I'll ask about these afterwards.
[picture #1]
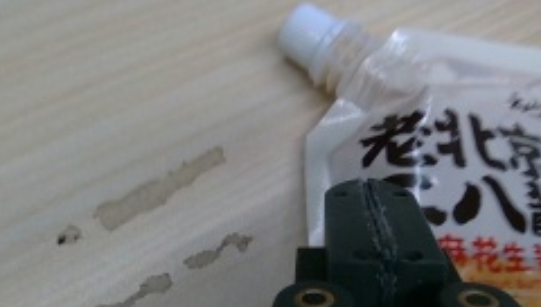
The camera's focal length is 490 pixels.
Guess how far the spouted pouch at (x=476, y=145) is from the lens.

0.130 meters

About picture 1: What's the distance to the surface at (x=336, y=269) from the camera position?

0.073 meters

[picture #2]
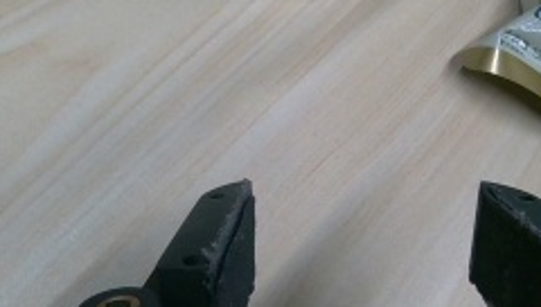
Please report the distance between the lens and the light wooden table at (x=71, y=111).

0.155 meters

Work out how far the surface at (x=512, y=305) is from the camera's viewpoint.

0.080 meters

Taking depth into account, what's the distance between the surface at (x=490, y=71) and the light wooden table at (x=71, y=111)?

0.142 meters

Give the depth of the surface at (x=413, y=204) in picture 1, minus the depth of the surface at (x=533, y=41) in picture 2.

-0.084 meters

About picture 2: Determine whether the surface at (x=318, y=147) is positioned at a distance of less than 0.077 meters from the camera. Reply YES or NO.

NO

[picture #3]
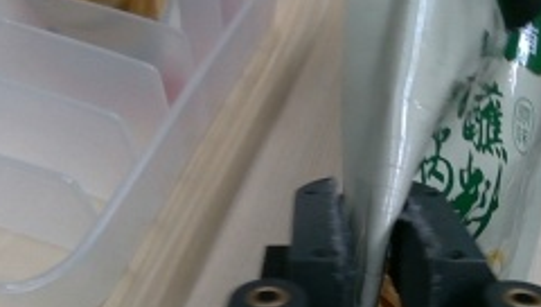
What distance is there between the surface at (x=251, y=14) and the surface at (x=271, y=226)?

0.105 meters

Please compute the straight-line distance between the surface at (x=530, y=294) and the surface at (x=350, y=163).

0.045 meters

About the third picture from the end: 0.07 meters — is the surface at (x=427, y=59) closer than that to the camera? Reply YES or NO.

NO

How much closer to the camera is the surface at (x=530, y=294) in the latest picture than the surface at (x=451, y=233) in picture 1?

0.049 meters

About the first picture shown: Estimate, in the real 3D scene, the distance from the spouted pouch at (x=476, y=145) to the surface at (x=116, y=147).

0.103 meters

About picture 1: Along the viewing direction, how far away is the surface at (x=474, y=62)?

0.158 meters

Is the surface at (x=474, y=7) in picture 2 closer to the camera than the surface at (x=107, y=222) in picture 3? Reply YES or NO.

NO

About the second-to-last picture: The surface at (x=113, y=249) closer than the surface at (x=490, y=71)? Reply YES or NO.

YES

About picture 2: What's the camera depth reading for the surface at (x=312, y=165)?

0.158 meters

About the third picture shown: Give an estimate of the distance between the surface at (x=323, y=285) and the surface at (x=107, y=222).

0.104 meters

